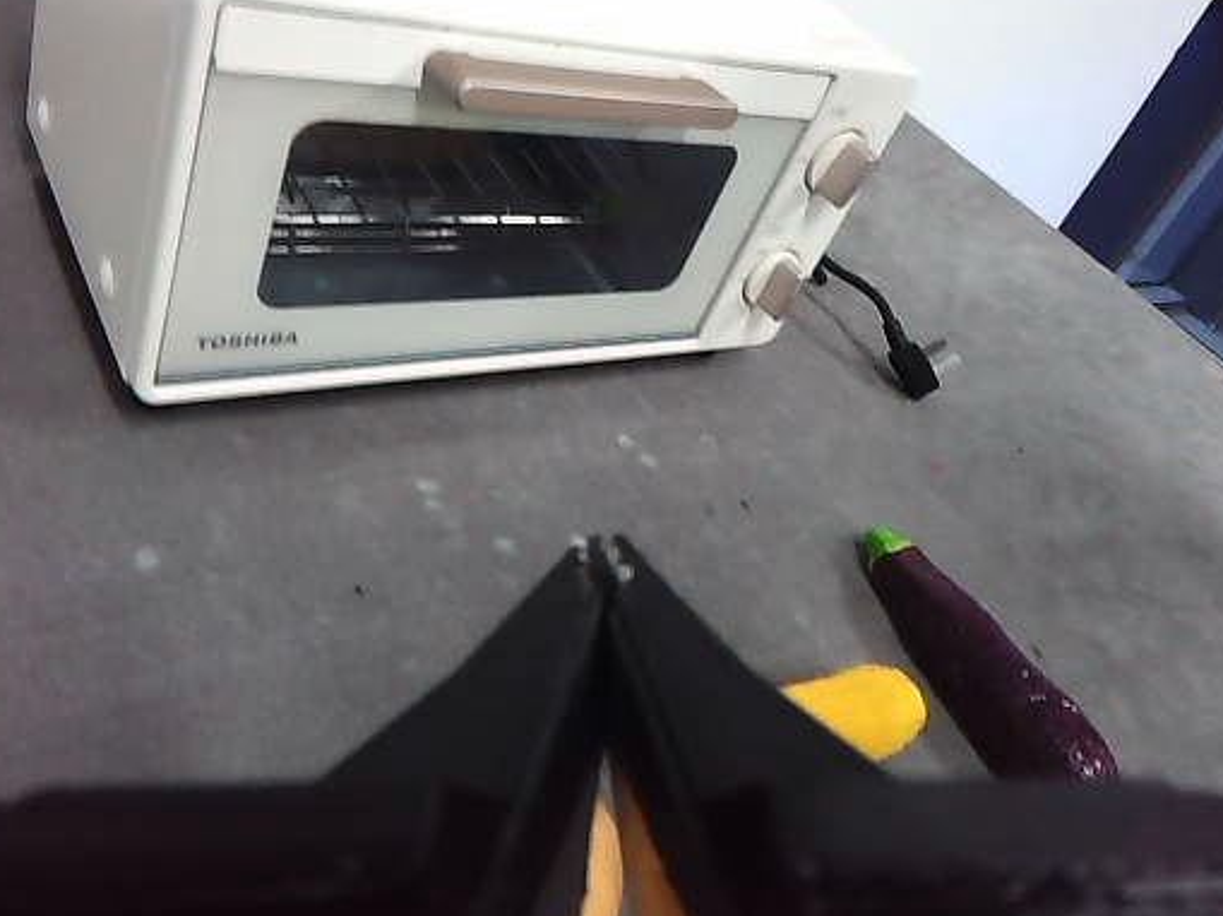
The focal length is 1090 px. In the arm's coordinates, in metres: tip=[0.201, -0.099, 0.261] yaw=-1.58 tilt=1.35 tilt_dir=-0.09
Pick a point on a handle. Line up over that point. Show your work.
Handle: at (479, 85)
Going straight down, the gripper lands: below the picture
Offset right in the picture ≈ -0.029 m
Offset up in the picture ≈ 0.282 m
Picture right, in the arm's axes = (cos(yaw), sin(yaw)) = (cos(-1.58), sin(-1.58)) = (-0.009, -1.000)
Picture up, in the arm's axes = (-sin(yaw), cos(yaw)) = (1.000, -0.009)
Move = offset right · picture right + offset up · picture up = -0.029 · (-0.009, -1.000) + 0.282 · (1.000, -0.009) = (0.282, 0.026) m
Target = tip + move = (0.201, -0.099) + (0.282, 0.026) = (0.483, -0.073) m
Length of the move = √(0.282² + 0.026²) = 0.283 m
Lined up before moving (within 0.02 m)? 0.283 ≥ 0.02, so no
